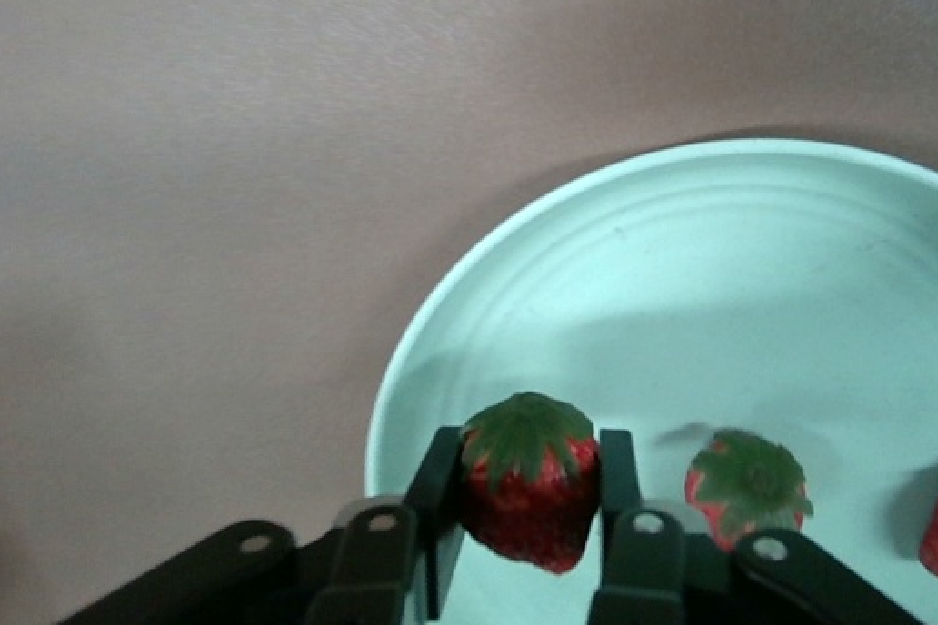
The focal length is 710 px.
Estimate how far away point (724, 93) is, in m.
0.18
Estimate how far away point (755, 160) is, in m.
0.16
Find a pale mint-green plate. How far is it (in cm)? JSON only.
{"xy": [828, 298], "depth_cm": 18.7}
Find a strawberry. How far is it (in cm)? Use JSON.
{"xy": [528, 447], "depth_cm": 13.8}
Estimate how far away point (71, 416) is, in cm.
22.0
